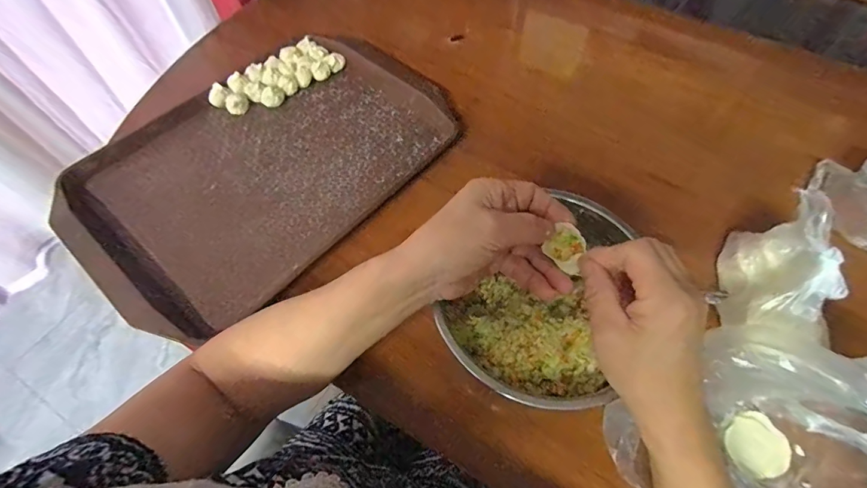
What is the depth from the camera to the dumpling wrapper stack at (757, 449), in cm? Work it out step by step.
Edges: (757, 411), (757, 480)
True size parallel to the image plane ≈ 5.7 cm
Apparent size = 480 − 411 = 69 px
Focal length ≈ 420 px
Distance = focal length × true size ÷ apparent size = 420 × 5.7 ÷ 69 = 34.7 cm
